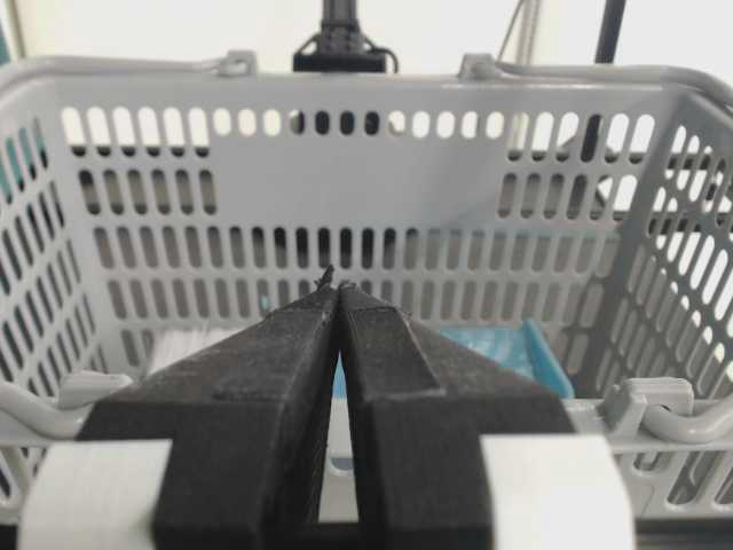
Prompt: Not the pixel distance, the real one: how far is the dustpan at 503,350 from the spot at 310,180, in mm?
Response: 173 mm

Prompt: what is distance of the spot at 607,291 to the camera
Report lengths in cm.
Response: 54.9 cm

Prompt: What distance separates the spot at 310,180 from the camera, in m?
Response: 0.500 m

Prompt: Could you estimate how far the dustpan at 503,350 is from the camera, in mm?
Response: 483 mm

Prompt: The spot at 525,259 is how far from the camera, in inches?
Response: 21.7 in

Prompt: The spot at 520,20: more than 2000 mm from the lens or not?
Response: no

